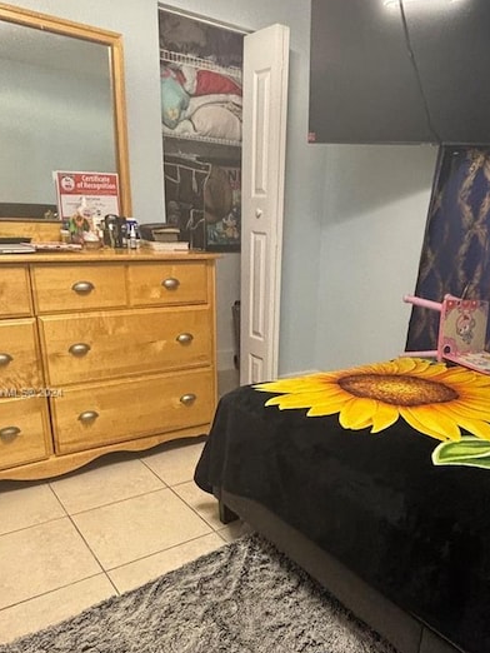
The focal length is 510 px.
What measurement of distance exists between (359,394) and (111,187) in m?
1.70

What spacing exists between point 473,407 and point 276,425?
1.93 ft

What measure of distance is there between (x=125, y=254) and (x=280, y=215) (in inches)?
38.1

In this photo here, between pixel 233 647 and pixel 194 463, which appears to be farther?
pixel 194 463

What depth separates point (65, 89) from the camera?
253cm

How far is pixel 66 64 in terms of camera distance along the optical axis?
253 cm

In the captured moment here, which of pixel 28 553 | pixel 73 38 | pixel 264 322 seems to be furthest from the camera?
pixel 264 322

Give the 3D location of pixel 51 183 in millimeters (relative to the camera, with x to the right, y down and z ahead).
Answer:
(-846, -616, 2510)

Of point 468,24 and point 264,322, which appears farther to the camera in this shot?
point 264,322

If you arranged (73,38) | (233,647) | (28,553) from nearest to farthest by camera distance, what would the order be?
1. (233,647)
2. (28,553)
3. (73,38)

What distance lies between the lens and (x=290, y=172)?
10.7 feet

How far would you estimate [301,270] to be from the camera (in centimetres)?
342

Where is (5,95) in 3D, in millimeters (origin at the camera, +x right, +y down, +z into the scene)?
(-971, -928, 2394)

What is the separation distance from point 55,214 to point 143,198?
462mm

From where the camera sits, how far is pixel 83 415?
2.21 m

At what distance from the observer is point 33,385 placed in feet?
6.88

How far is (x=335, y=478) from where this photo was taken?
1.23 m

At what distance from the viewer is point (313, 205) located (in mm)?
3373

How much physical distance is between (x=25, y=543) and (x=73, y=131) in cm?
178

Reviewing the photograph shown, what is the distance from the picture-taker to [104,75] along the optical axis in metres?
2.61

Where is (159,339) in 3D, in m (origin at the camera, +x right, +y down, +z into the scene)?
(-0.37, 0.07, 2.34)

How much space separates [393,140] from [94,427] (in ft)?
6.04

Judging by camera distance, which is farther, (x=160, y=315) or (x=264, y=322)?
(x=264, y=322)
